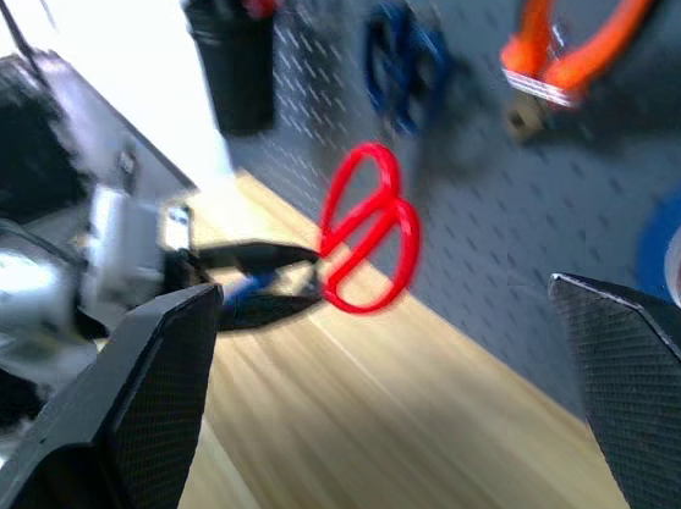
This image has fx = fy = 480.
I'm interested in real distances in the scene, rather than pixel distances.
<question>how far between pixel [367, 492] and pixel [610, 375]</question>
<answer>320 mm</answer>
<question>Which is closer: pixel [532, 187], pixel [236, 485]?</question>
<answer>pixel [532, 187]</answer>
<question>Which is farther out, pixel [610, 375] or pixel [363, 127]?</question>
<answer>pixel [363, 127]</answer>
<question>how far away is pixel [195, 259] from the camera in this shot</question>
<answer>266 mm</answer>
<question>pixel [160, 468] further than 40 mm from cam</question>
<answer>yes</answer>
